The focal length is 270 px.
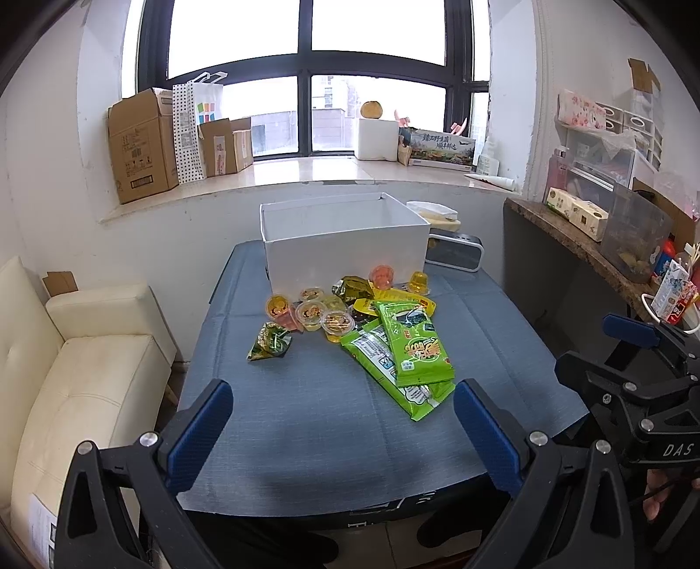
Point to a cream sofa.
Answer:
[83,372]

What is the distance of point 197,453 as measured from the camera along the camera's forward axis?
0.239 ft

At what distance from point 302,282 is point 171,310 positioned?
2.213ft

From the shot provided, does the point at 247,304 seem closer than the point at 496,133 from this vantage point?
Yes

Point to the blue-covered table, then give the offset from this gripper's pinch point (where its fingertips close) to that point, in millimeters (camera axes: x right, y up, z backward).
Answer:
[306,420], offset (-45, -100, -154)

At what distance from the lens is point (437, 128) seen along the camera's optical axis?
1081 mm

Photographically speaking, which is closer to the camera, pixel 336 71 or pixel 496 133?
pixel 496 133

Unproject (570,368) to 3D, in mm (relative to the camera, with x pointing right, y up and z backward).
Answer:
(119, -35, -102)

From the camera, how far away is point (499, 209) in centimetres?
76.7

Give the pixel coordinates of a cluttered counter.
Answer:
(590, 244)

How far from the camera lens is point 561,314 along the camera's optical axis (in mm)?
1125

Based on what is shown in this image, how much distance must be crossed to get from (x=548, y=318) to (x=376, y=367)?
1.378 m

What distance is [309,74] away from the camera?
0.842 metres

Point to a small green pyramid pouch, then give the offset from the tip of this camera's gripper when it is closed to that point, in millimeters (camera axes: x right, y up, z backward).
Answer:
[269,342], offset (-101, -18, -214)

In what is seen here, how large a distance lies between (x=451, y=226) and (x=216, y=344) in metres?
0.547

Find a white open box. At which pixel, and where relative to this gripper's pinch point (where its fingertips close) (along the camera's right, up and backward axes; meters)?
[345, 238], offset (0.000, 0.134, -0.280)

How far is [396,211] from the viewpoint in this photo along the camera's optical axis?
0.553 m

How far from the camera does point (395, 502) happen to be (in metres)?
0.216

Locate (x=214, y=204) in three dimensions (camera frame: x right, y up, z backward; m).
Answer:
(-0.357, 0.267, -0.637)

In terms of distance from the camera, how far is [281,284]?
42.6 centimetres

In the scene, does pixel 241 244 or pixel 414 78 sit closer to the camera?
pixel 241 244

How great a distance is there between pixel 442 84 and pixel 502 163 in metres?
0.542
